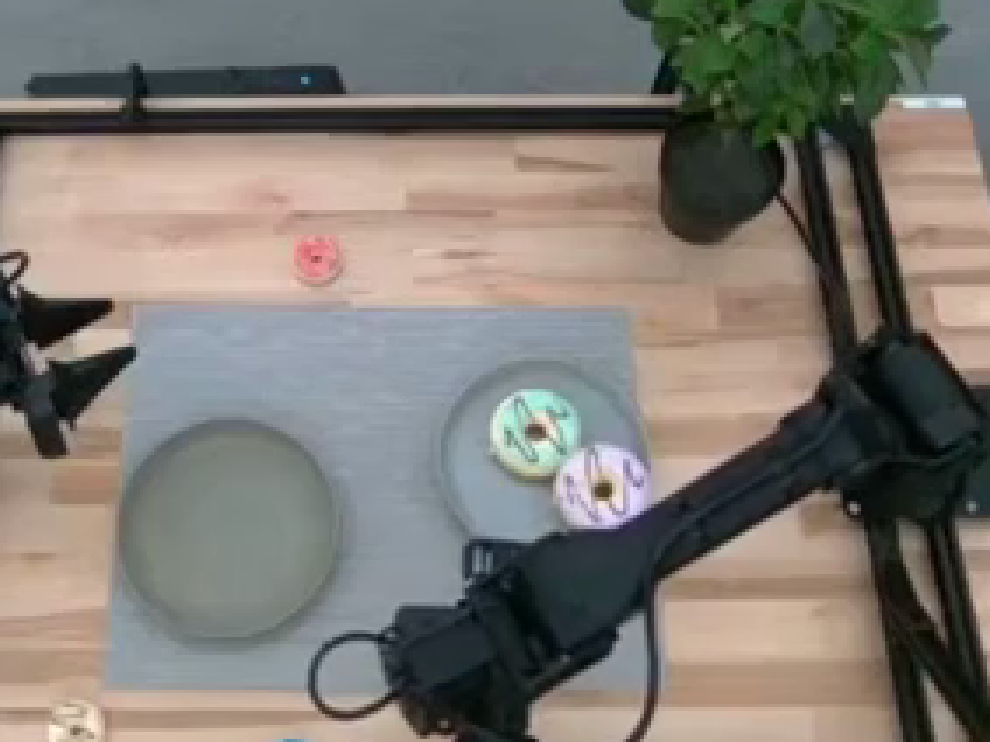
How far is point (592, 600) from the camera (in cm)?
67.3
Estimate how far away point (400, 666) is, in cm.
72.3
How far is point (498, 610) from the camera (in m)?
0.72
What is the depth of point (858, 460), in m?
0.64
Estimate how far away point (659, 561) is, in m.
0.67
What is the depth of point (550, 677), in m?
0.69
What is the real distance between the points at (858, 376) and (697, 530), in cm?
14.6
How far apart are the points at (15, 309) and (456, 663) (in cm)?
46.9
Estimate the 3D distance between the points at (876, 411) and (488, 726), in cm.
36.1
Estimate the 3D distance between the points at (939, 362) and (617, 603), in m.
0.25
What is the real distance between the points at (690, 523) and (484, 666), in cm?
16.5
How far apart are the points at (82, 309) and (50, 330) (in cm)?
3.3
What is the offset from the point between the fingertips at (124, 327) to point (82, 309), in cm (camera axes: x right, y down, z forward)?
-3.8, -1.4, 1.0
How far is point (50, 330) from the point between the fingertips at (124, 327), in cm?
6.7
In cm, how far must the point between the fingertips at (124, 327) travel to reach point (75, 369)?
6.7
